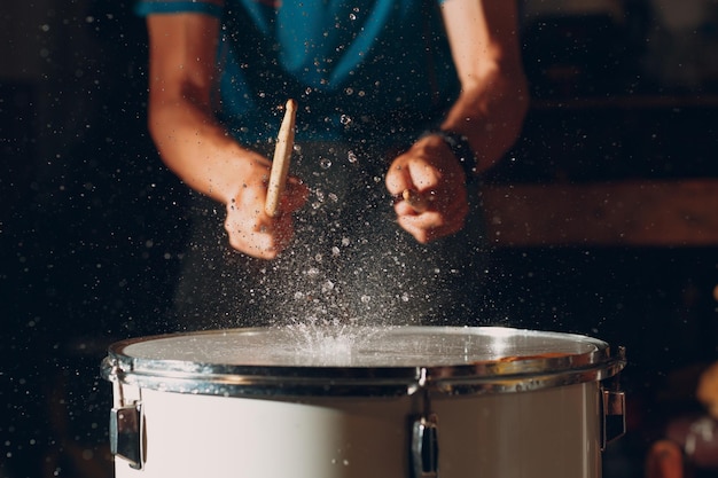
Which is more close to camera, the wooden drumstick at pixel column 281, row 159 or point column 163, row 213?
The wooden drumstick at pixel column 281, row 159

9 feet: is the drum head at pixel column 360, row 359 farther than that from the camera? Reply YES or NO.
NO

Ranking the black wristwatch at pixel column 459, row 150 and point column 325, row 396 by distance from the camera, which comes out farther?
The black wristwatch at pixel column 459, row 150

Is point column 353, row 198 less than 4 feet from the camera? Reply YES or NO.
NO

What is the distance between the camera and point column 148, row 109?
5.2 feet

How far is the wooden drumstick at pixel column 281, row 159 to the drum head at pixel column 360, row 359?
0.6 feet

